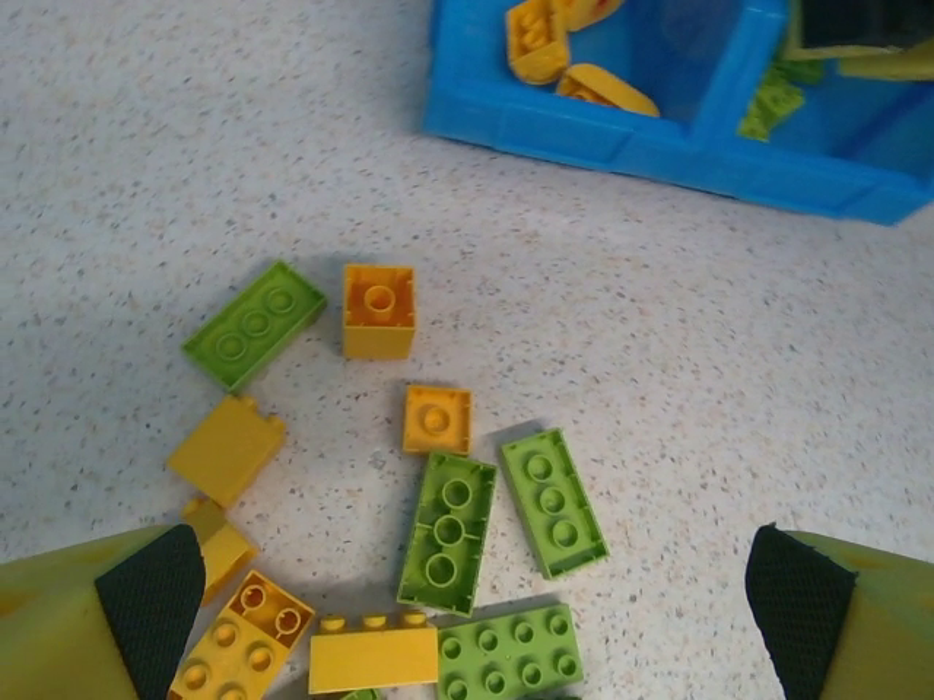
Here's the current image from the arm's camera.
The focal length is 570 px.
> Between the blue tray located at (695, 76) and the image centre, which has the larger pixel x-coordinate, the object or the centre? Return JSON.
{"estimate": "the object"}
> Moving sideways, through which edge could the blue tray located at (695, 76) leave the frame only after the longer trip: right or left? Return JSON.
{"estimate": "left"}
